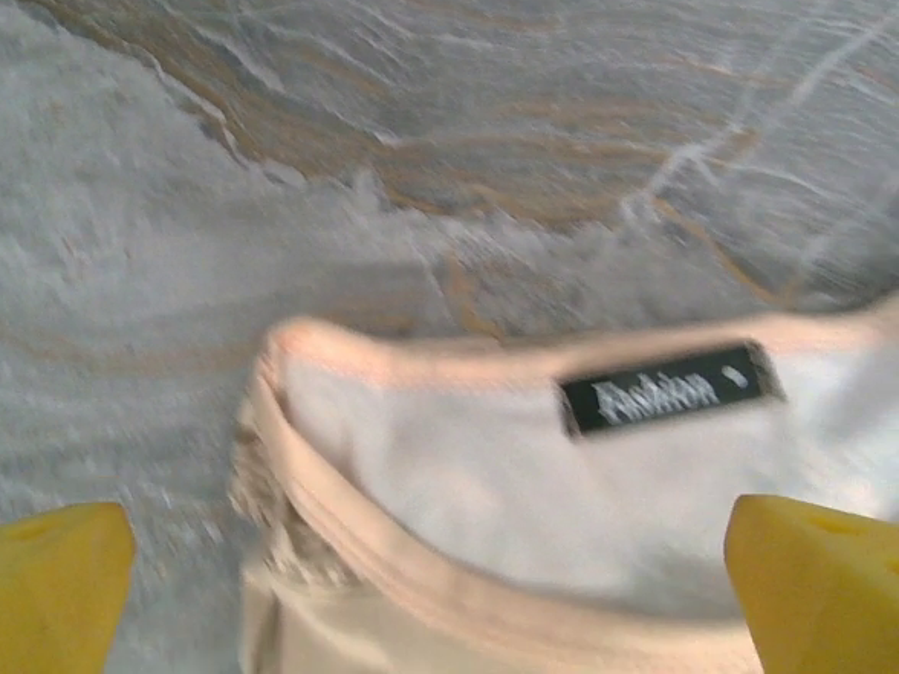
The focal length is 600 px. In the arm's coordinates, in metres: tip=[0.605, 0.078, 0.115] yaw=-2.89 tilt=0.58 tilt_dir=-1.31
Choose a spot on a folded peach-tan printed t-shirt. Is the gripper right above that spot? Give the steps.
Folded peach-tan printed t-shirt: pixel (502, 552)
Where the gripper would land: (426, 483)
Error right in the picture ~ 0.018 m
Error up in the picture ~ -0.016 m
Picture right, in the arm's axes = (cos(yaw), sin(yaw)) = (cos(-2.89), sin(-2.89)) = (-0.969, -0.249)
Picture up, in the arm's axes = (-sin(yaw), cos(yaw)) = (0.249, -0.969)
Move = error right * picture right + error up * picture up = 0.018 * (-0.969, -0.249) + (-0.016) * (0.249, -0.969) = (-0.021, 0.011) m
Target = tip + move = (0.605, 0.078) + (-0.021, 0.011) = (0.584, 0.089) m
Length of the move = sqrt((-0.021)**2 + 0.011**2) = 0.024 m
Lined up (within 0.02 m)? 0.024 >= 0.02, so no
